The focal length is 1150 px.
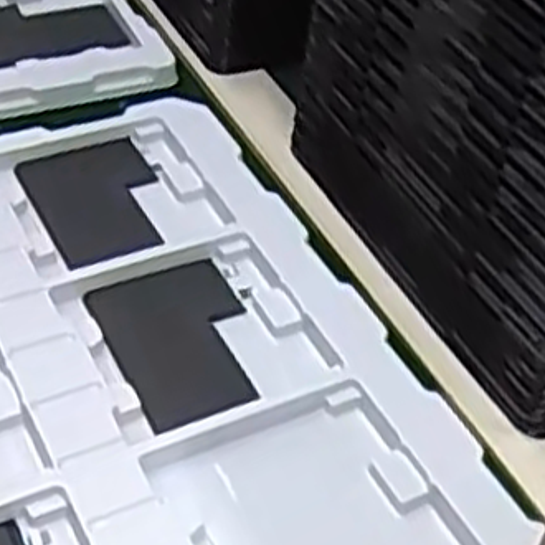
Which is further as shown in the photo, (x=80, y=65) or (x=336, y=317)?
(x=80, y=65)

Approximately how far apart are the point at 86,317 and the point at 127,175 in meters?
0.10

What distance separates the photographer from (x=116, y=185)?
57.8 centimetres

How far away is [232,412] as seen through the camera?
1.534ft

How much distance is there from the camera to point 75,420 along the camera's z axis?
458mm

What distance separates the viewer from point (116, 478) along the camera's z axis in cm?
44.3

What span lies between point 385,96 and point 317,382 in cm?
14.6

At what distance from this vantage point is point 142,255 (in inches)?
20.94

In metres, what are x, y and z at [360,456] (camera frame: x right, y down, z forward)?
(0.035, 0.073, 0.469)

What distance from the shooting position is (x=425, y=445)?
471 millimetres

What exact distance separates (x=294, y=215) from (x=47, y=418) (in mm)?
165

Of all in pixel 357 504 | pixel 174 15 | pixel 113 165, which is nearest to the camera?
pixel 357 504

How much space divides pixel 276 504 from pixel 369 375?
73mm

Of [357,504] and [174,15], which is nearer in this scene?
[357,504]

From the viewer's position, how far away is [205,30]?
0.68 meters

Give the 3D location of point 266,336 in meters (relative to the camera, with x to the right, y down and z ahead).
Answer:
(-0.003, 0.028, 0.515)

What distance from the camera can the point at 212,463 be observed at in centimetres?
45.8

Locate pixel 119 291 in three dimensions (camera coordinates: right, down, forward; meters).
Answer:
(-0.070, 0.008, 0.525)

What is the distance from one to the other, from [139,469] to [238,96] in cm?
27.4

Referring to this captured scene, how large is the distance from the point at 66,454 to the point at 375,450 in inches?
4.84

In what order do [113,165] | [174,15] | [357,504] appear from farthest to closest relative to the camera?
[174,15] → [113,165] → [357,504]

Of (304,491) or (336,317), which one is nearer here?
(304,491)

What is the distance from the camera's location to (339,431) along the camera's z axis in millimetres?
477
